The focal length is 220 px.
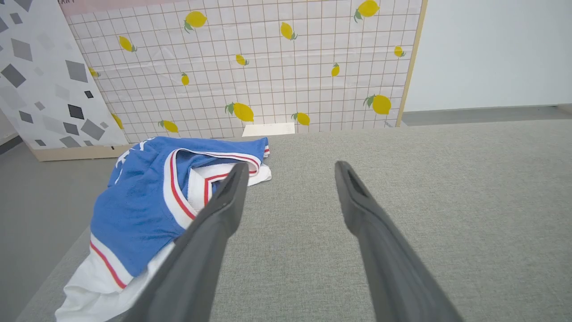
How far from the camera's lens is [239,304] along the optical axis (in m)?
0.195

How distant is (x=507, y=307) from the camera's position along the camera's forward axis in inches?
6.66

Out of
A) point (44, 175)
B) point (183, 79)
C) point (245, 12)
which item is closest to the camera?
point (245, 12)

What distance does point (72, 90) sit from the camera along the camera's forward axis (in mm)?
844

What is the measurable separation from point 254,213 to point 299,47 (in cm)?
66.9

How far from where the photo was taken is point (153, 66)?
2.639 ft

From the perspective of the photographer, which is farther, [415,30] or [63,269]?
[415,30]

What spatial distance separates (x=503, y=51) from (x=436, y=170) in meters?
1.072

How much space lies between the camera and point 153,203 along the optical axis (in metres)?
0.240

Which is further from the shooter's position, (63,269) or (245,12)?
(245,12)

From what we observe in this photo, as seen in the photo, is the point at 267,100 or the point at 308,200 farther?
the point at 267,100

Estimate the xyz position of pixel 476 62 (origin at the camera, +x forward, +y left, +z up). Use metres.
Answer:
(0.950, -0.862, 0.408)

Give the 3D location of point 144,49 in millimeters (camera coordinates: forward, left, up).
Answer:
(770, 494, 370)

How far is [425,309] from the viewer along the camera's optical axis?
5.0 centimetres

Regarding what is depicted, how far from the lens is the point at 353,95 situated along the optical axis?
2.824ft

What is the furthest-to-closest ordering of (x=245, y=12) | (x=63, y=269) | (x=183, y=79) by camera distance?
(x=183, y=79) > (x=245, y=12) > (x=63, y=269)

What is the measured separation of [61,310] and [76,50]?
3.072ft

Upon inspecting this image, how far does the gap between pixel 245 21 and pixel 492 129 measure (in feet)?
2.385

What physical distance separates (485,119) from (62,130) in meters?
1.973

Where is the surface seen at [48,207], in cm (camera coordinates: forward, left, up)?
(83.7, 94.0, -21.5)

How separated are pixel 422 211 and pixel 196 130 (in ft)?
2.968

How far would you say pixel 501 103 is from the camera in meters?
1.060

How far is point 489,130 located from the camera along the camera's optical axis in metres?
0.403
